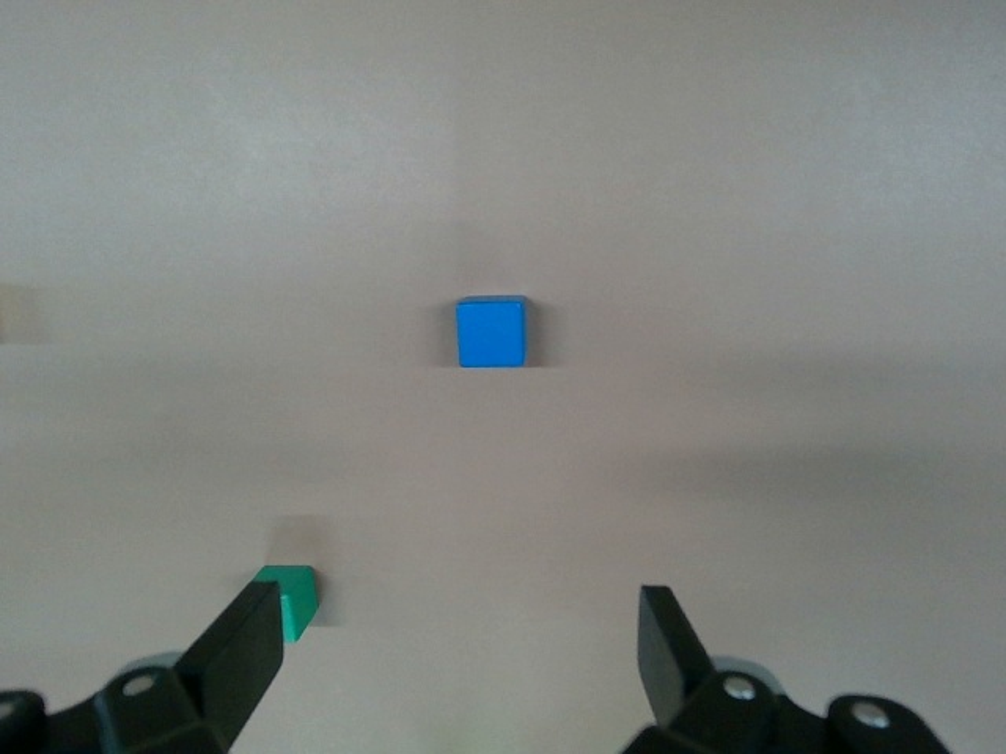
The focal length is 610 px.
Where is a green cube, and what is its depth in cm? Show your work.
Pixel: (296, 599)
Endpoints: (279, 566), (309, 624)
Apparent span = sqrt((309 - 279)**2 + (624 - 566)**2) = 65 px
Actual span ~ 6.3 cm
Distance from the camera = focal length * actual span / apparent span = 610 * 6.3 / 65 = 59.1 cm
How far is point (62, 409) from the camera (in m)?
0.564
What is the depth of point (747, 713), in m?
0.098
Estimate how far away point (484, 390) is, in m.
0.522
